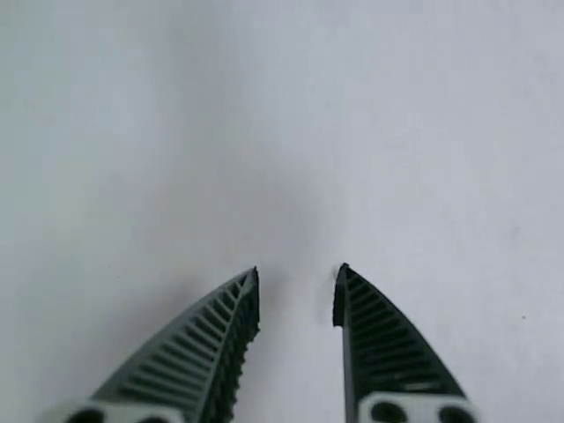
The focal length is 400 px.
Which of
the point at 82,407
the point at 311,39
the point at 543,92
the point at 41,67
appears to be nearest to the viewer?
the point at 82,407

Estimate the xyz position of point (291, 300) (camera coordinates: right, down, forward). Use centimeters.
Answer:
(0.4, 3.6, 16.2)

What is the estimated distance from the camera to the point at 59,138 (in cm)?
20.8

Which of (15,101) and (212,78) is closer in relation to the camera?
(212,78)

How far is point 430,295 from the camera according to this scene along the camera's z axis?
5.86 inches

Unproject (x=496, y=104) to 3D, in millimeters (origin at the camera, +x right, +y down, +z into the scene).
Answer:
(83, -42, 154)

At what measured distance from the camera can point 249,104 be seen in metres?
0.182

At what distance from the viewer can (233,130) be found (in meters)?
0.182

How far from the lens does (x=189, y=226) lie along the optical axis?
7.06 inches

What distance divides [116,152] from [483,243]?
16.8 centimetres

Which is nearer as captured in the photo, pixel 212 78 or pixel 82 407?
pixel 82 407

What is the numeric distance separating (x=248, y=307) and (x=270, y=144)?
0.273 ft

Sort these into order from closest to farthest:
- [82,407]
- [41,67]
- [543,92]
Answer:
[82,407], [543,92], [41,67]

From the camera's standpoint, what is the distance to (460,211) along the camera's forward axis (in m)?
0.151

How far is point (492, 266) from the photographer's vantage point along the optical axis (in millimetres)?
145

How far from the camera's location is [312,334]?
0.157 m

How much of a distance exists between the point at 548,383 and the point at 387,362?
0.280ft

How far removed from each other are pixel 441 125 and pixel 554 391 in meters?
0.102

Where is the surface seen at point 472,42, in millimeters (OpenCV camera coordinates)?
(77, -68, 160)

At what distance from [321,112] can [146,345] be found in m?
0.119

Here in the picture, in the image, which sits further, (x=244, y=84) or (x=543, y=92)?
(x=244, y=84)

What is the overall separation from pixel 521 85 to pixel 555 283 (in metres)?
0.075

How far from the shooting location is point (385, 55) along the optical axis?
169 millimetres
